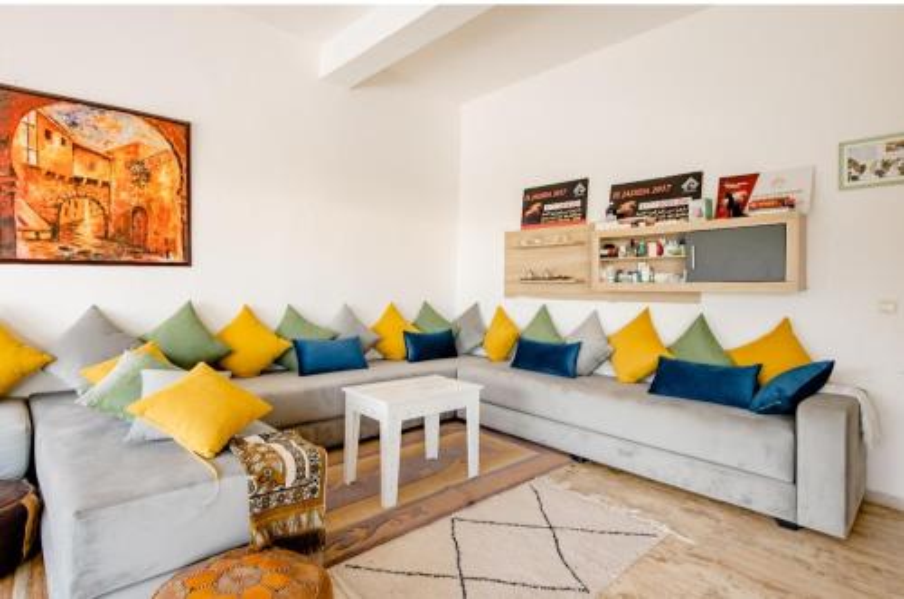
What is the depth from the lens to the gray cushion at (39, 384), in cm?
296.7
